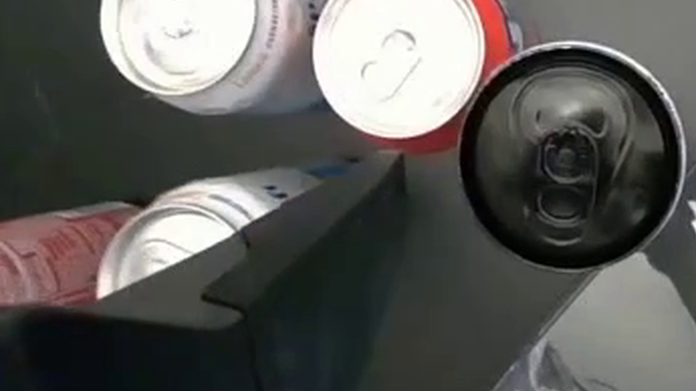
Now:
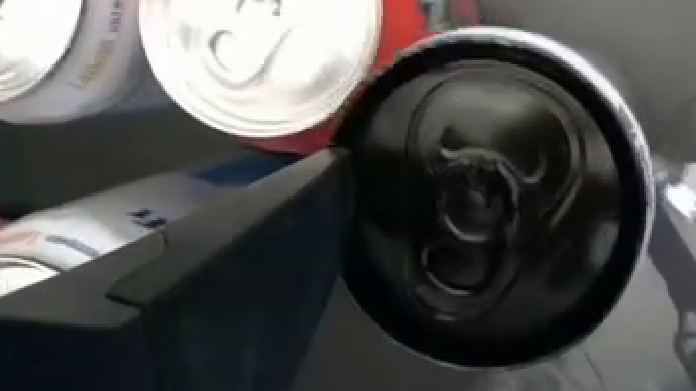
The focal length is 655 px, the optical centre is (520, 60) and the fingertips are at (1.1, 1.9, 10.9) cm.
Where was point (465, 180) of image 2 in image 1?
[556, 142]
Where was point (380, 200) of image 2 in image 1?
[498, 164]
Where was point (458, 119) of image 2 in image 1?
[547, 102]
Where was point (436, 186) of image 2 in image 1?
[537, 148]
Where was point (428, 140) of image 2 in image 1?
[527, 119]
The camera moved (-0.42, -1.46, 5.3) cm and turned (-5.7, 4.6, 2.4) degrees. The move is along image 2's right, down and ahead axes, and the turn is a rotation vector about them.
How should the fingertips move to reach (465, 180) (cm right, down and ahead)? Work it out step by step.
In image 1: (556, 142)
Lens distortion: small
With the camera's turn undone = (556, 142) rotated by (5.7, -4.6, -2.4) degrees = (505, 76)
Shift in y = 76 − 180 = -104 px
Pixels from centre = 76 − 60 = 16 px
Depth = (focal length × move down − pixels from centre × move ahead) ÷ shift = (655 × (-1.46) − 16 × 5.3) ÷ (-104) = (-956.3 − 84.8) ÷ (-104) = -1041.1 ÷ (-104) = 10.0 cm
Right of the camera = (x − centre x) × depth ÷ focal length = (465 − 520) × 10.0 ÷ 655 = -0.8 cm
Down from the camera = (y − centre y) × depth ÷ focal length = (180 − 60) × 10.0 ÷ 655 = 1.8 cm
From the fingertips = (right, down, depth) − fingertips = (-0.8, 1.8, 10.0) − (1.1, 1.9, 10.9) = (-1.9, -0.1, -0.9) cm
Between the fingers? yes
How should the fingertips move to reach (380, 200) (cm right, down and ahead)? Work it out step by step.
In image 1: (498, 164)
Lens distortion: small
With the camera's turn undone = (498, 164) rotated by (5.7, -4.6, -2.4) degrees = (449, 100)
Shift in y = 100 − 200 = -100 px
Pixels from centre = 100 − 60 = 40 px
Depth = (focal length × move down − pixels from centre × move ahead) ÷ shift = (655 × (-1.46) − 40 × 5.3) ÷ (-100) = (-956.3 − 212) ÷ (-100) = -1168.3 ÷ (-100) = 11.7 cm
Right of the camera = (x − centre x) × depth ÷ focal length = (380 − 520) × 11.7 ÷ 655 = -2.5 cm
Down from the camera = (y − centre y) × depth ÷ focal length = (200 − 60) × 11.7 ÷ 655 = 2.5 cm
From the fingertips = (right, down, depth) − fingertips = (-2.5, 2.5, 11.7) − (1.1, 1.9, 10.9) = (-3.6, 0.6, 0.8) cm
Between the fingers? maybe
